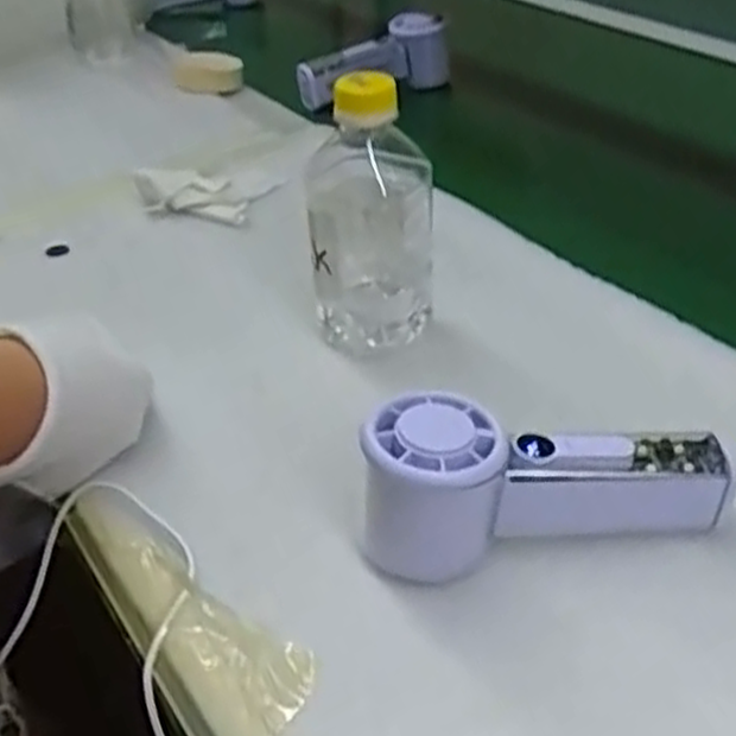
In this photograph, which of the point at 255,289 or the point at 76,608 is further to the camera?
the point at 76,608

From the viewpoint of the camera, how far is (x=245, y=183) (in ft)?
2.28

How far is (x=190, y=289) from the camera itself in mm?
683

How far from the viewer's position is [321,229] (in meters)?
0.47

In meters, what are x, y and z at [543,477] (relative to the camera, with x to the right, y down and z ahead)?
(0.069, 0.044, 0.370)

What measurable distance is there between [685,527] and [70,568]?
0.62 metres

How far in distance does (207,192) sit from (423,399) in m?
0.35

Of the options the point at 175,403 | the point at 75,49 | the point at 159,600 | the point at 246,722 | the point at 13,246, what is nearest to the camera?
the point at 246,722

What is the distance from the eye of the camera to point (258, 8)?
1.16 metres

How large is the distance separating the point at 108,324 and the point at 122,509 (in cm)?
29.9

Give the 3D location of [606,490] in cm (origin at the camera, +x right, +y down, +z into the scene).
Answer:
(9.7, 5.0, 37.8)

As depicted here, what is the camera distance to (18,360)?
1.263 ft

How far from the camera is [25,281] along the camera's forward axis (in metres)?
0.64

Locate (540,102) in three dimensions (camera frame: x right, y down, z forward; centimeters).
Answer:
(16.3, -25.1, 87.0)

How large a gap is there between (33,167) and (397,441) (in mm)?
849

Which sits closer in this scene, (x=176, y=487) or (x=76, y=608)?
(x=176, y=487)

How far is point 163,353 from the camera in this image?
718 mm

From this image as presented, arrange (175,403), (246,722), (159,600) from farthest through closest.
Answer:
(175,403) > (159,600) > (246,722)

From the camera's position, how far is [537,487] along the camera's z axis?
1.216 ft

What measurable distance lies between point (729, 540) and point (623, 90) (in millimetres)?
1082

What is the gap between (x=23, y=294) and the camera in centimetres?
65.3

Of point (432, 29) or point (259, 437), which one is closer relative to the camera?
point (259, 437)

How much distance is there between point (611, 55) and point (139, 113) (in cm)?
66.9
